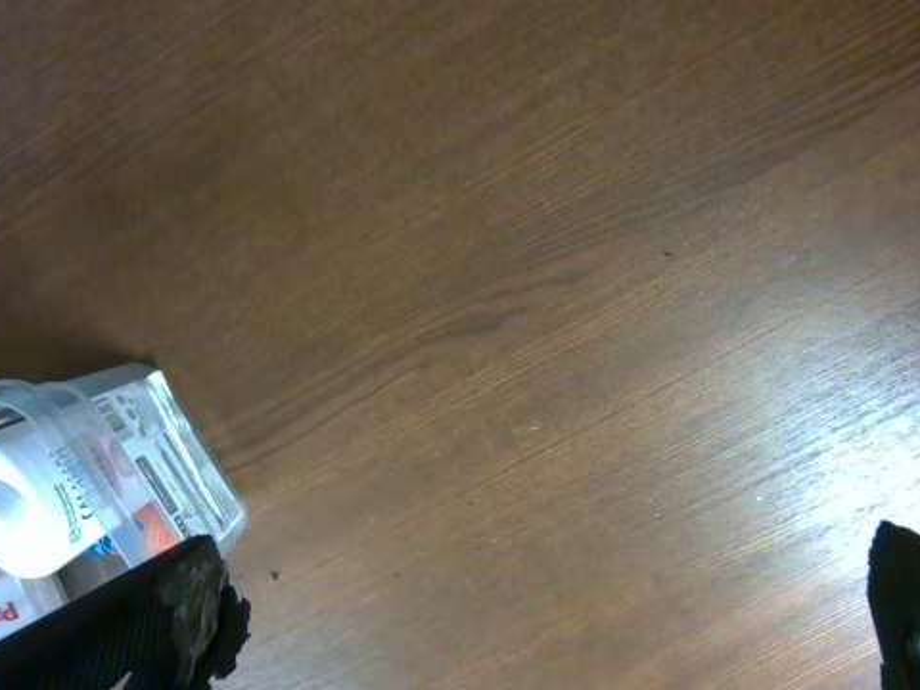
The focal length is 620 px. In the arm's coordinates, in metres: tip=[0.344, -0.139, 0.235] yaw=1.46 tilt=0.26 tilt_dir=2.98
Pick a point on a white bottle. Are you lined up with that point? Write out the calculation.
White bottle: pixel (14, 520)
Going straight down, the gripper lands at: (518, 333)
Error right in the picture ≈ -0.200 m
Error up in the picture ≈ -0.059 m
Picture right, in the arm's axes = (cos(yaw), sin(yaw)) = (cos(1.46), sin(1.46)) = (0.111, 0.994)
Picture up, in the arm's axes = (-sin(yaw), cos(yaw)) = (-0.994, 0.111)
Move = error right × picture right + error up × picture up = -0.200 × (0.111, 0.994) + (-0.059) × (-0.994, 0.111) = (0.036, -0.205) m
Target = tip + move = (0.344, -0.139) + (0.036, -0.205) = (0.380, -0.344) m
Distance to move = √(0.036² + (-0.205)²) = 0.208 m
Lined up (within 0.02 m)? 0.208 ≥ 0.02, so no
